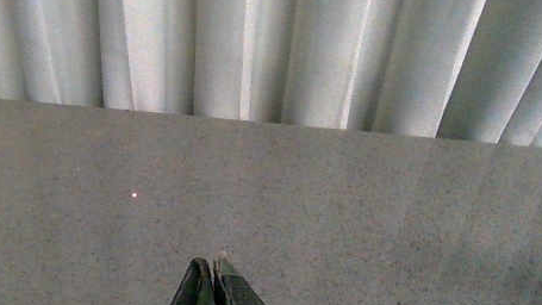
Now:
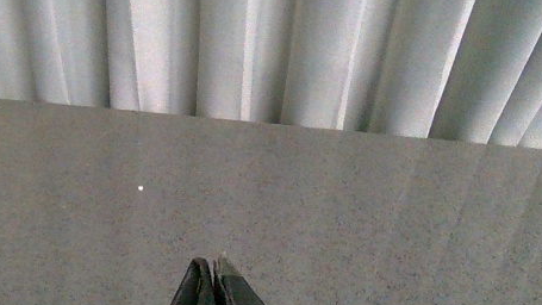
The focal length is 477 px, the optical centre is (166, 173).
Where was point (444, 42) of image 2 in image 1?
[455, 37]
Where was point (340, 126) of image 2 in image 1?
[344, 126]
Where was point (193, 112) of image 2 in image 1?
[190, 111]
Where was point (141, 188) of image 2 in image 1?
[135, 195]
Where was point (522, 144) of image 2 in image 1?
[534, 144]
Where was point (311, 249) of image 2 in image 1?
[315, 261]
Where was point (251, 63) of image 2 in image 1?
[251, 61]
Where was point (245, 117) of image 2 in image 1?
[245, 116]
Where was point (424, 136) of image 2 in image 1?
[432, 136]
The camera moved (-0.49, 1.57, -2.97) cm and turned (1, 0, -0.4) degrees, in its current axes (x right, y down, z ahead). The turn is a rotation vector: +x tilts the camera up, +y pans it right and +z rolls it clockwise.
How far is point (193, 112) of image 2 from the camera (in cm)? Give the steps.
Same point in image 1: (190, 111)
Lens distortion: small
Corrected for the turn = (190, 111) rotated by (-1, 0, 0.4) degrees = (190, 120)
Shift in y = 120 − 112 = 8 px, too small to triangulate
Depth by eye ≈ 73.8 cm
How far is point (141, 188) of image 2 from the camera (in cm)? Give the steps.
Same point in image 1: (135, 195)
Lens distortion: small
Corrected for the turn = (135, 195) rotated by (-1, 0, 0.4) degrees = (135, 203)
Shift in y = 203 − 188 = 15 px
Pixels from centre = 203 − 173 = 30 px
Depth = (focal length × move down − pixels from centre × move ahead) / shift = (477 × 1.57 − 30 × (-2.97)) / 15 = (748.89 − (-89.1)) / 15 = 837.99 / 15 = 55.9 cm
